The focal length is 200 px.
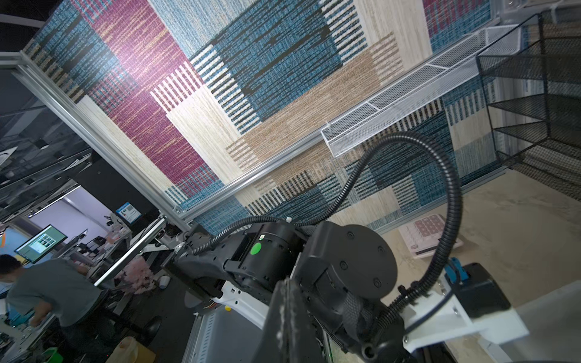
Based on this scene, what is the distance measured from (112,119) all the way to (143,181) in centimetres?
17.9

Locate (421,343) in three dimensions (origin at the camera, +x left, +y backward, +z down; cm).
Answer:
(-12.0, -18.2, 13.8)

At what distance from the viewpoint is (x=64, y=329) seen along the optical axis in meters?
2.01

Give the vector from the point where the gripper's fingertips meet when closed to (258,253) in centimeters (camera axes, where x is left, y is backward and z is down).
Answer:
(3.2, -14.3, 3.1)

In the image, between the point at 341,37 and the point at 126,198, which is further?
the point at 126,198

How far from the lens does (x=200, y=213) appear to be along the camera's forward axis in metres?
0.68

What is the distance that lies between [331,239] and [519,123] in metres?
0.77

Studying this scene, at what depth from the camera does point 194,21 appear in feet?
1.54

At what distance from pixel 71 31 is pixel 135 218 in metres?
0.55

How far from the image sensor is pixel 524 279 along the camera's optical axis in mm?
429

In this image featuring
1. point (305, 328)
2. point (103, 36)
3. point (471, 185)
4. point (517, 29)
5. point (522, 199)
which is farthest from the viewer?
point (471, 185)

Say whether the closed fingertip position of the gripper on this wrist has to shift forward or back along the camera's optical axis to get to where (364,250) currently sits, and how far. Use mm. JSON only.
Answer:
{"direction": "forward", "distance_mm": 84}

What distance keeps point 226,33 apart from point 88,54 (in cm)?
33.6

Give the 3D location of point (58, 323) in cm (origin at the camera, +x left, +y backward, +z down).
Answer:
(230.9, -205.6, 136.2)

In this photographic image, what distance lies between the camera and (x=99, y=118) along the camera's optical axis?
55.6 cm

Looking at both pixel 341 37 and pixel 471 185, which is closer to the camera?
pixel 341 37

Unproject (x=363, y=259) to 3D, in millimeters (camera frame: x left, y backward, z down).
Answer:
(-65, -173, 64)

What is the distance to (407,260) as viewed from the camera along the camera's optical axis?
58.9cm

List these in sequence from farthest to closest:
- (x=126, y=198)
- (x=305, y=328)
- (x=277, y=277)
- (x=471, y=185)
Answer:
(x=126, y=198), (x=471, y=185), (x=277, y=277), (x=305, y=328)

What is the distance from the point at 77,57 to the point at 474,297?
822 millimetres

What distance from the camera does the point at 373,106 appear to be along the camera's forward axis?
0.54 meters

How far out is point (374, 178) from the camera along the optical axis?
0.68 metres

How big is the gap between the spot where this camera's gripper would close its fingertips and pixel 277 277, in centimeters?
14.3

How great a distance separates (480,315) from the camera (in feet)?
0.55

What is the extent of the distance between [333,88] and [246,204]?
1.443 ft

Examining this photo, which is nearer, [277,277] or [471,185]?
[277,277]

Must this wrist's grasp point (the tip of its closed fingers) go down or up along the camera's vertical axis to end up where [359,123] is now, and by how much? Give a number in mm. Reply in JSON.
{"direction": "up", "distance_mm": 184}
